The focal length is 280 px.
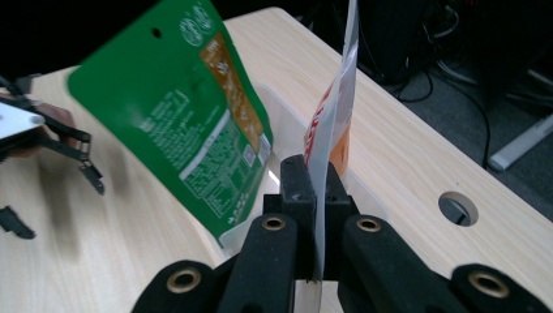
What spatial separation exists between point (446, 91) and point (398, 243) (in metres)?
1.708

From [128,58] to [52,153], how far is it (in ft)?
1.012

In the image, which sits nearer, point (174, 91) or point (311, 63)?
point (174, 91)

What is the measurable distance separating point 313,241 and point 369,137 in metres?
0.374

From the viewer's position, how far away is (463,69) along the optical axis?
1.546m

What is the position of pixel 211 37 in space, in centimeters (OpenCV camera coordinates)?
(-5.7, -10.7, 25.3)

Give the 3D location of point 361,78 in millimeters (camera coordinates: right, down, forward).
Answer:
(153, -138, 504)

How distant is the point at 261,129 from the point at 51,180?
287 mm

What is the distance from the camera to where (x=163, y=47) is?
0.210 meters

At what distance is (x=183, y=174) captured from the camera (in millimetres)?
235

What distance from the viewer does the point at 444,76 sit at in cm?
155.8

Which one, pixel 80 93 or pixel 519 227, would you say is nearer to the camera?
pixel 80 93

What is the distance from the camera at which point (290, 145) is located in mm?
367

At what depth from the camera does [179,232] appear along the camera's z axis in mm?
334

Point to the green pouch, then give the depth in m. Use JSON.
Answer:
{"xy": [196, 124], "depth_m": 0.239}

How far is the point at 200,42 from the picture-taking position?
0.787 ft

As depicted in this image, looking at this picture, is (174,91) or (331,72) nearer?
(174,91)

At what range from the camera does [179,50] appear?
0.727 ft
